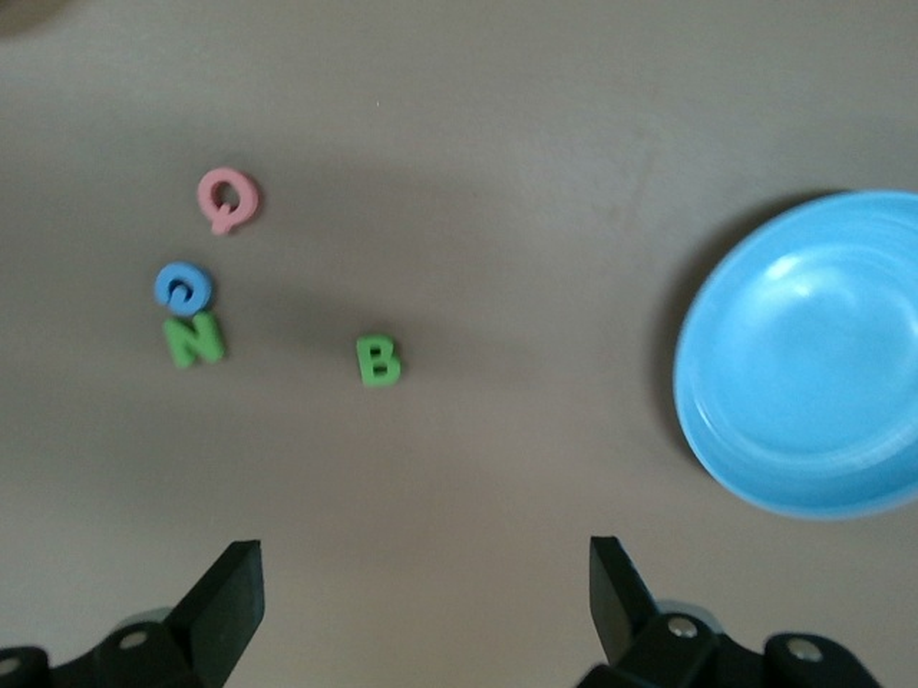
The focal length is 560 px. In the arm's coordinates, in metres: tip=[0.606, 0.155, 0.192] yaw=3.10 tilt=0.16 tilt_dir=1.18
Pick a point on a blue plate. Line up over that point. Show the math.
Blue plate: pixel (795, 376)
Spot straight below the gripper: (458, 359)
Error right in the picture ≈ 0.208 m
Error up in the picture ≈ -0.009 m
Picture right, in the arm's axes = (cos(yaw), sin(yaw)) = (cos(3.10), sin(3.10)) = (-0.999, 0.042)
Picture up, in the arm's axes = (-sin(yaw), cos(yaw)) = (-0.042, -0.999)
Move = error right × picture right + error up × picture up = 0.208 × (-0.999, 0.042) + (-0.009) × (-0.042, -0.999) = (-0.207, 0.018) m
Goal = tip + move = (0.606, 0.155) + (-0.207, 0.018) = (0.399, 0.173) m
Length of the move = √((-0.207)² + 0.018²) = 0.208 m
Lined up already (within 0.02 m)? 0.208 ≥ 0.02, so no
